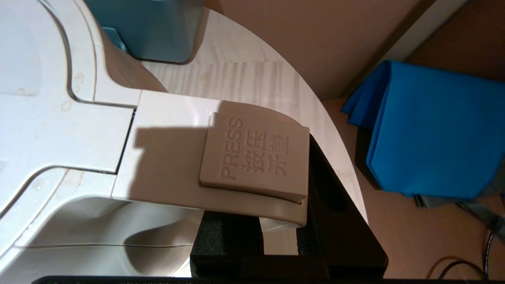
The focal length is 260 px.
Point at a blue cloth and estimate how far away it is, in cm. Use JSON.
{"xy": [434, 130], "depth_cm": 46.5}
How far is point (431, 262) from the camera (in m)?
0.500
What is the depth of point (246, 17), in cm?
40.9
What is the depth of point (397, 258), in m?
0.504
